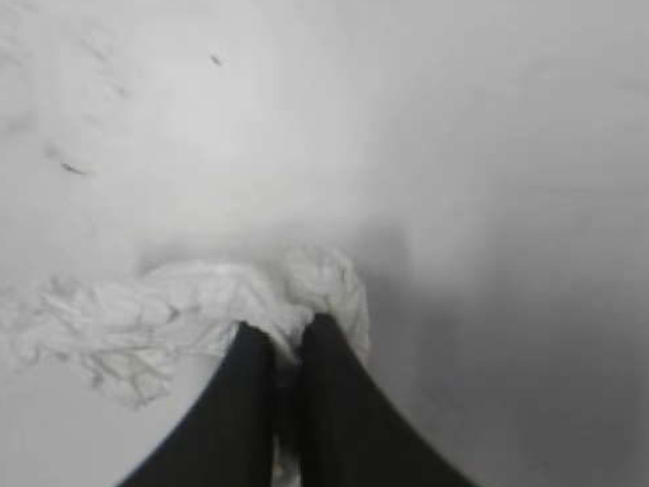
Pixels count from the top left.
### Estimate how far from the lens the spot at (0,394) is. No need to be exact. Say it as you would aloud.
eighteen centimetres

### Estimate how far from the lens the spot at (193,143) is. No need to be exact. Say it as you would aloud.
sixteen centimetres

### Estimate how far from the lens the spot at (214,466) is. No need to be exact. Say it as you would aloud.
seven centimetres

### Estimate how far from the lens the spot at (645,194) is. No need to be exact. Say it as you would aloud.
sixteen centimetres

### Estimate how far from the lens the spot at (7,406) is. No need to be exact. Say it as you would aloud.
eighteen centimetres

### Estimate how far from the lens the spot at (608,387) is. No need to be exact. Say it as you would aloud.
seventeen centimetres

